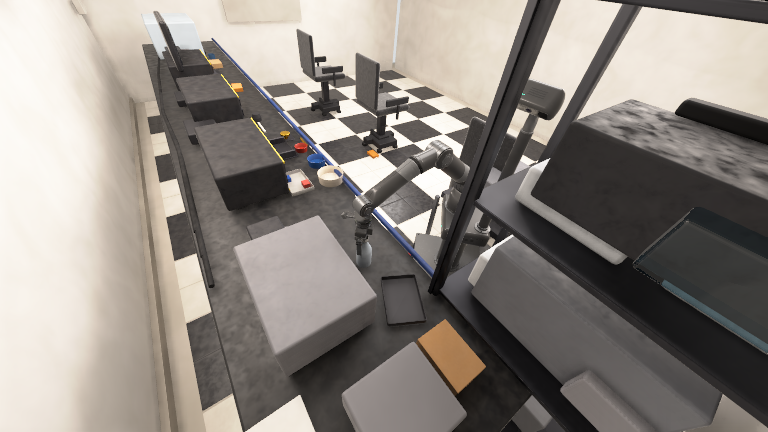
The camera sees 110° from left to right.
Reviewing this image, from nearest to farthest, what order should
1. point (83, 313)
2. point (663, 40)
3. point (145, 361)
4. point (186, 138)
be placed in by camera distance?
point (83, 313)
point (145, 361)
point (186, 138)
point (663, 40)

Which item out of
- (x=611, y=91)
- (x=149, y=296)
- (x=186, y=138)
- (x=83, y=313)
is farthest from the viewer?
(x=611, y=91)

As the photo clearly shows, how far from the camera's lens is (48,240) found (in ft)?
3.734

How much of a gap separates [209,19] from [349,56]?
8.161 ft

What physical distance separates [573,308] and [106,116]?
3.941 m

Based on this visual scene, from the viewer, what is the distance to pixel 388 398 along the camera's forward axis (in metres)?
0.785

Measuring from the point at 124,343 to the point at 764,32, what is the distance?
5.306m

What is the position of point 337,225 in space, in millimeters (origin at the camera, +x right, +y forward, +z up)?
(-251, 1452, -51)

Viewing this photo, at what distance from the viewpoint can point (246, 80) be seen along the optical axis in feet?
9.572

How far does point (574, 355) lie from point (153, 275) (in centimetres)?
254.9

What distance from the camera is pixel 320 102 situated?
435.2 centimetres

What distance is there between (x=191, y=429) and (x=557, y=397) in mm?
1764

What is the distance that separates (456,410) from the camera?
2.546ft

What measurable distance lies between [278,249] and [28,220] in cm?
101.6

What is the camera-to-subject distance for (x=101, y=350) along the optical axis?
117.3 cm

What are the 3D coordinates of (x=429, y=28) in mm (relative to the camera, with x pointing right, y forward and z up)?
(892, 5280, 3674)

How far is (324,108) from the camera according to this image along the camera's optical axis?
13.832 feet

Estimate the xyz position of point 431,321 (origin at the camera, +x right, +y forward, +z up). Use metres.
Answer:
(0.194, 1.100, -0.431)

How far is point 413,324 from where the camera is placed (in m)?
1.085

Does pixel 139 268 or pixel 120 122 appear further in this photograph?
pixel 120 122

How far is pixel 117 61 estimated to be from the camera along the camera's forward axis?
12.408ft

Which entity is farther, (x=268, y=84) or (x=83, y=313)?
(x=268, y=84)

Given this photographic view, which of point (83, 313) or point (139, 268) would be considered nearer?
point (83, 313)
